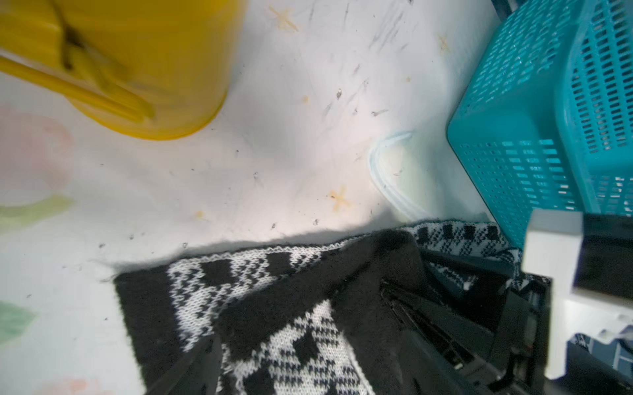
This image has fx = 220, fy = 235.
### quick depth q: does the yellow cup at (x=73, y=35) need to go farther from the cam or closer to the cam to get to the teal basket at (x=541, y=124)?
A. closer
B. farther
B. farther

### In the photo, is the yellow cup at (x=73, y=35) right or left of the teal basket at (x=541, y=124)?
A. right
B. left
B. left

